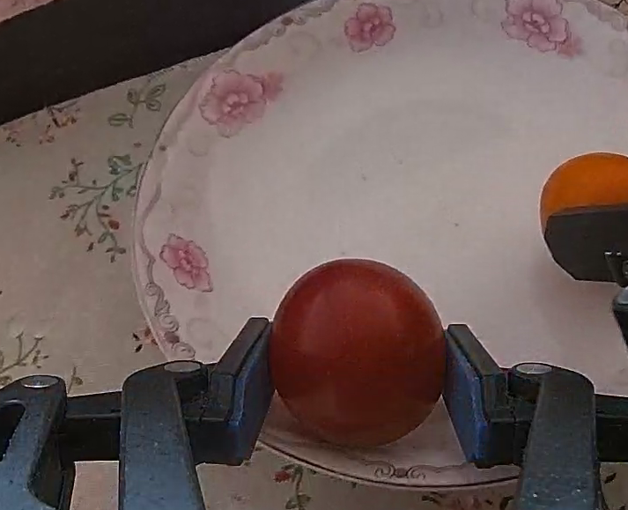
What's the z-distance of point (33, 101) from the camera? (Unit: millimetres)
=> 286 millimetres.
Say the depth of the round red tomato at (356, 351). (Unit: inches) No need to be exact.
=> 5 inches.
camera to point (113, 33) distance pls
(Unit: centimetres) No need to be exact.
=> 27 centimetres.
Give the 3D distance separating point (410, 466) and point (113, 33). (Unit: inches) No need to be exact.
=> 9 inches.
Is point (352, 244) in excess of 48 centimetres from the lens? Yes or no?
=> No.
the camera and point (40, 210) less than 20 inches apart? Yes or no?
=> Yes.
